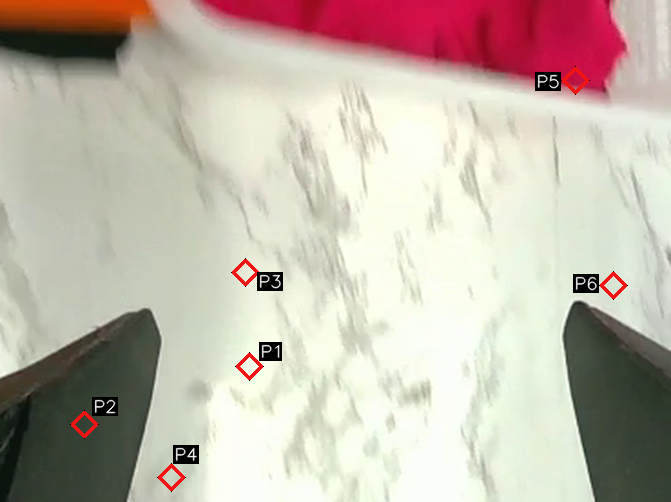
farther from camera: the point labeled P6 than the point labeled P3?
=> yes
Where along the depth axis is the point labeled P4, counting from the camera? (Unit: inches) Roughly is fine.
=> 14 in
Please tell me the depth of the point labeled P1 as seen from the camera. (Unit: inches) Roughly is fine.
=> 14 in
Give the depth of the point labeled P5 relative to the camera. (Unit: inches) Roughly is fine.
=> 16 in
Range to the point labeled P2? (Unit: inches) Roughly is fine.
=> 4 in
